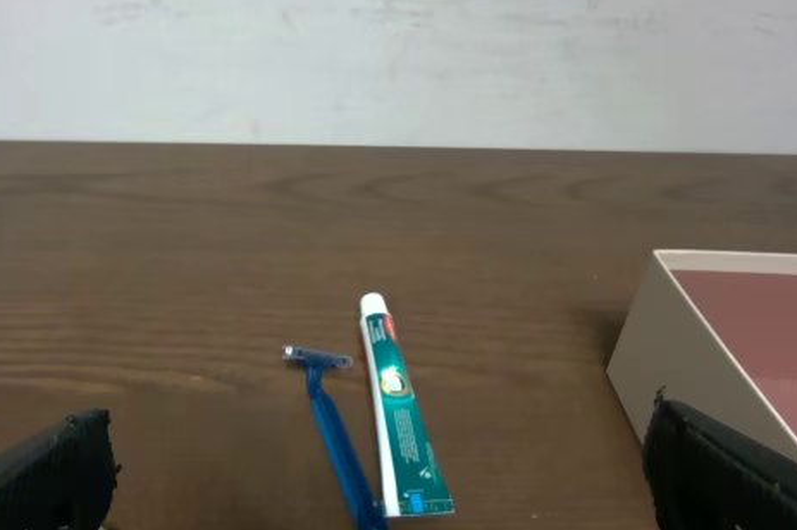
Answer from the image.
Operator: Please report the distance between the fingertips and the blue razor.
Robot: 24.6 cm
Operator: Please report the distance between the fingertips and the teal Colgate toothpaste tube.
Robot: 18.8 cm
